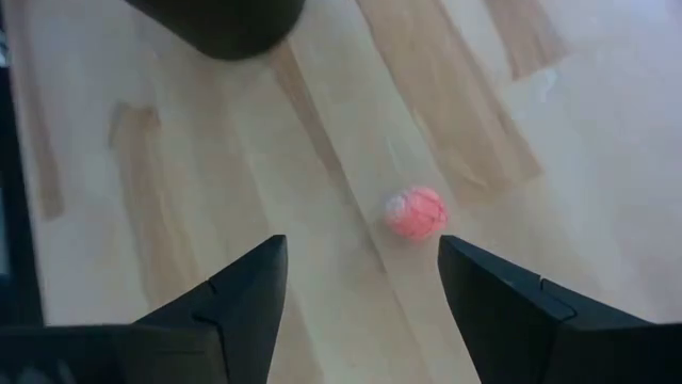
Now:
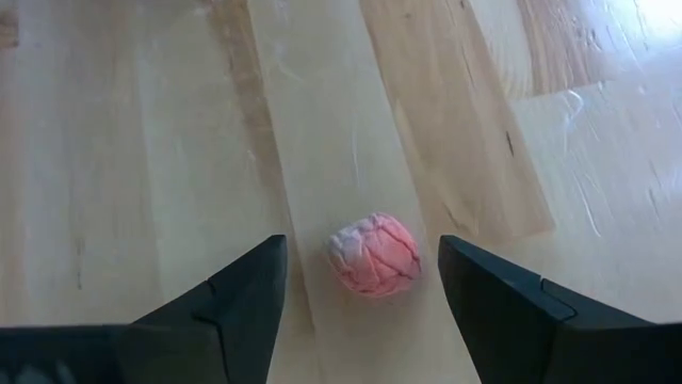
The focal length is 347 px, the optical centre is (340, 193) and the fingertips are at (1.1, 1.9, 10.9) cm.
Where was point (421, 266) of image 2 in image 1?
[446, 213]
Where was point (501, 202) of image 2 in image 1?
[500, 162]
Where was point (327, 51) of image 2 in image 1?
[357, 84]
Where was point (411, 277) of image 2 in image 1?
[441, 220]
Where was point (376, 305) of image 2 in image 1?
[421, 242]
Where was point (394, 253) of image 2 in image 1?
[427, 207]
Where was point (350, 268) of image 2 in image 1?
[399, 221]
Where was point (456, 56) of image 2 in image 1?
[452, 69]
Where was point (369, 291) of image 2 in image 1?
[414, 234]
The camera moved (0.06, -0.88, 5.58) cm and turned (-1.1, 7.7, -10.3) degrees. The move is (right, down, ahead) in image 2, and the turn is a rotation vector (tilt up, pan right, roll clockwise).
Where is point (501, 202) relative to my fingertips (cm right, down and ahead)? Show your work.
Match in image 1: (500, 162)
Lens distortion: small
Without the rotation = (500, 162) rotated by (1.1, -7.7, 10.3) degrees = (450, 181)
Shift in x = 450 - 501 = -51 px
Pixels from centre = 450 - 340 = 110 px
Depth = (focal length · move right - pixels from centre · move ahead) / shift = (347 · 0.06 - 110 · 5.58) / (-51) = (20.82 - 613.8) / (-51) = -592.98 / (-51) = 11.6 cm
Right of the camera = (x - centre x) · depth / focal length = (501 - 340) · 11.6 / 347 = 5.4 cm
Down from the camera = (y - centre y) · depth / focal length = (202 - 193) · 11.6 / 347 = 0.3 cm
Offset = (right, down, depth) - fingertips = (5.4, 0.3, 11.6) - (1.1, 1.9, 10.9) = (4.3, -1.6, 0.7) cm
If I closed now, would that point be between the fingertips? maybe
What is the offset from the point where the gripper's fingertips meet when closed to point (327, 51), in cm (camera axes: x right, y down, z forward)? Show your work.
Match in image 1: (357, 84)
Lens distortion: small
Without the rotation = (357, 84) rotated by (1.1, -7.7, 10.3) degrees = (330, 77)
Shift in y = 77 - 51 = 26 px
Pixels from centre = 77 - 193 = -116 px
Depth = (focal length · move down - pixels from centre · move ahead) / shift = (347 · (-0.88) - (-116) · 5.58) / 26 = (-305.36 - (-647.28)) / 26 = 341.92 / 26 = 13.2 cm
Right of the camera = (x - centre x) · depth / focal length = (327 - 340) · 13.2 / 347 = -0.5 cm
Down from the camera = (y - centre y) · depth / focal length = (51 - 193) · 13.2 / 347 = -5.4 cm
Offset = (right, down, depth) - fingertips = (-0.5, -5.4, 13.2) - (1.1, 1.9, 10.9) = (-1.6, -7.3, 2.3) cm
If I closed now, would that point be between the fingertips? no
